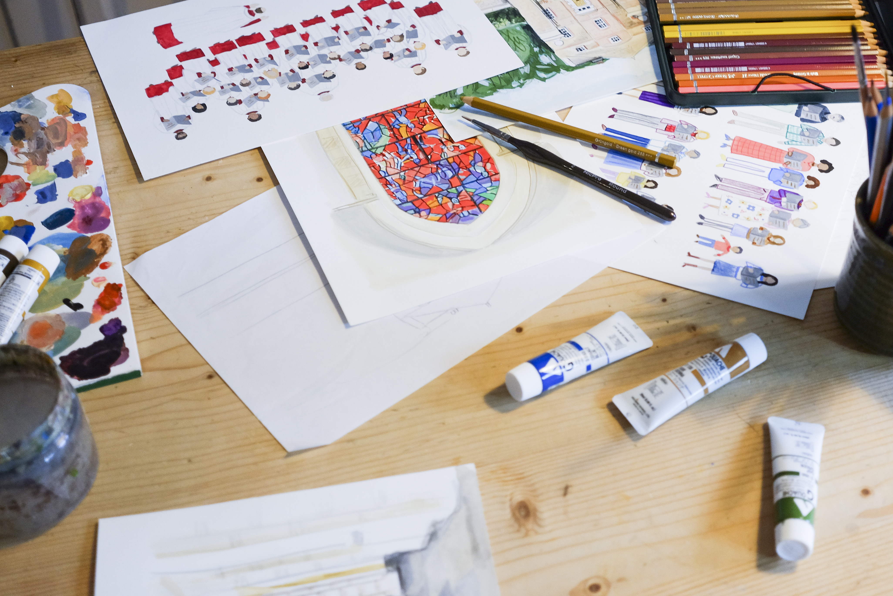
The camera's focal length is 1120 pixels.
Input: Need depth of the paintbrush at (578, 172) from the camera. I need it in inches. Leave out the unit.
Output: 30.2
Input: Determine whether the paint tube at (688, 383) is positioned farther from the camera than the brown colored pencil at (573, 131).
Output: No
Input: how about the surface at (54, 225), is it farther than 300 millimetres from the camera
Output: Yes
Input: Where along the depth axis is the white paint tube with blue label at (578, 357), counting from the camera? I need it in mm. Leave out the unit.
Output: 664
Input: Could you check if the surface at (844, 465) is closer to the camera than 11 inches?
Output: No
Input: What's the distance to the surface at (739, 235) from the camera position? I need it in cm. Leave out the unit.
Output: 74.3
